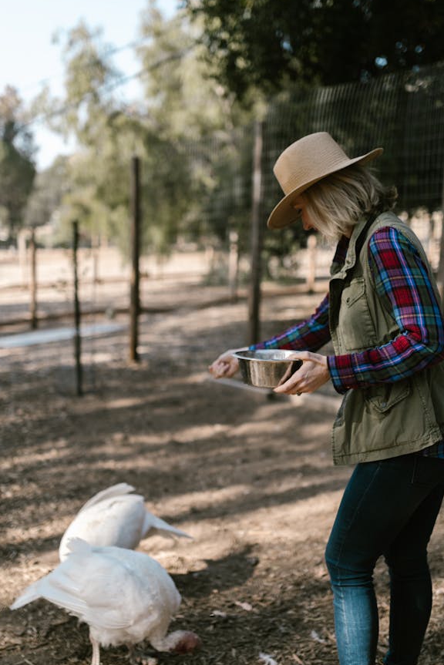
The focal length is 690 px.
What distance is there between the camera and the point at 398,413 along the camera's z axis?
72.2 inches

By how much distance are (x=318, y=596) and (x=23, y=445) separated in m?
2.91

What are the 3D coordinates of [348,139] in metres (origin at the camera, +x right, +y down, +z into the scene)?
(1.36, -2.07, 7.49)

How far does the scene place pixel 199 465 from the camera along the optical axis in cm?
490

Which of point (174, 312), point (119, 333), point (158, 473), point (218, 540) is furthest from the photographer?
point (174, 312)

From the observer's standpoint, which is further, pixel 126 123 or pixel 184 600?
pixel 126 123

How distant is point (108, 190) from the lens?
1947cm

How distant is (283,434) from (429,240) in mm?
3457

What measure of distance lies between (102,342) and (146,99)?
1442 centimetres

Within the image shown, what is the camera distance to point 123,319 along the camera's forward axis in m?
12.3

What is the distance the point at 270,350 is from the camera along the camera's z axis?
2.34 meters

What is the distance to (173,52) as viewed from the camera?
847 inches

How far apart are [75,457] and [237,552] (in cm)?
185

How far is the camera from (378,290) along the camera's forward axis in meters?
1.84

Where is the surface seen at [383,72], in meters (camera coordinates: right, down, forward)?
(2.11, -3.40, 9.18)

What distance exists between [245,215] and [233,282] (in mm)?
6154

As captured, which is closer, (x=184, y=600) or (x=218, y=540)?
(x=184, y=600)

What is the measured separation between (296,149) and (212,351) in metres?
7.00

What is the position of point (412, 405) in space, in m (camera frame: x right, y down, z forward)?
(0.50, 0.19, 1.83)

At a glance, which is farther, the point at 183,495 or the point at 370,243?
the point at 183,495

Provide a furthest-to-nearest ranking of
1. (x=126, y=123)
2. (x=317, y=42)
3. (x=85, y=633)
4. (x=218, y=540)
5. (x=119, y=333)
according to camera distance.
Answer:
1. (x=126, y=123)
2. (x=119, y=333)
3. (x=317, y=42)
4. (x=218, y=540)
5. (x=85, y=633)

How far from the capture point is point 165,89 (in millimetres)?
21392

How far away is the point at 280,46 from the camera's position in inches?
348
